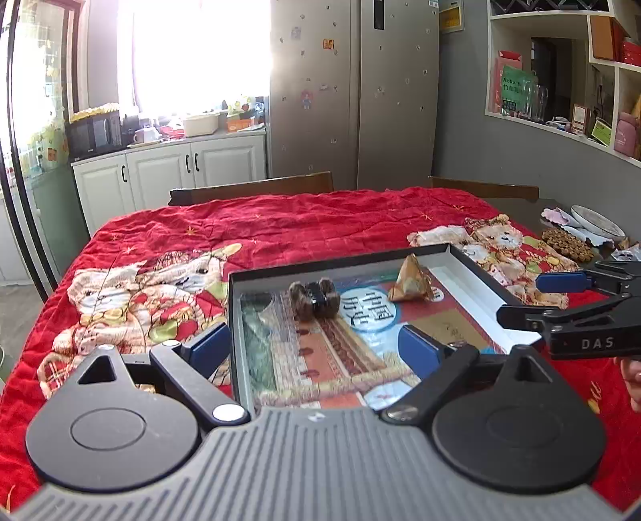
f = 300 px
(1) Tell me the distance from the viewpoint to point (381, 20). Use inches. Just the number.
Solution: 45
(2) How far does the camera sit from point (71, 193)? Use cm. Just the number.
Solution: 159
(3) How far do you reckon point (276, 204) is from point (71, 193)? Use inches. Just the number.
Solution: 78
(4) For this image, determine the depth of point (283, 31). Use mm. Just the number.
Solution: 1115
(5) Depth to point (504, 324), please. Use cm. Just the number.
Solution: 19
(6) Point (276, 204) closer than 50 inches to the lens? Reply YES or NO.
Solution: YES
